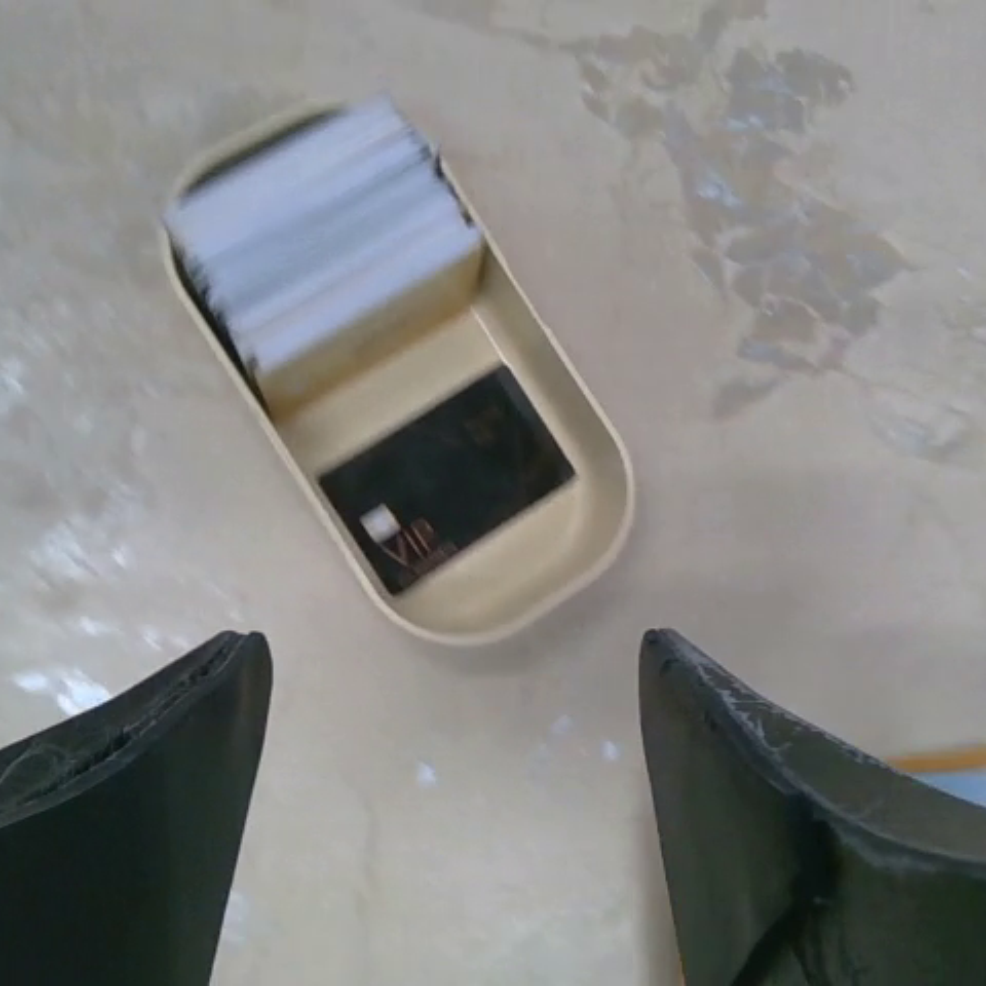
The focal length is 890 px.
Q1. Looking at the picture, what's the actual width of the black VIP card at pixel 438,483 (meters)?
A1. Roughly 0.050 meters.

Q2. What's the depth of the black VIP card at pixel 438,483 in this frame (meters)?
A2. About 0.334 meters from the camera.

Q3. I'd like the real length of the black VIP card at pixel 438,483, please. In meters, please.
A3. Around 0.085 meters long.

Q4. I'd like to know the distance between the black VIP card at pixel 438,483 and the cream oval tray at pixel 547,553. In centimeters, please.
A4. Close to 5.0 centimeters.

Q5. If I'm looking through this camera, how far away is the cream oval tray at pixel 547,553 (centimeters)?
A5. It's about 34.3 centimeters away.

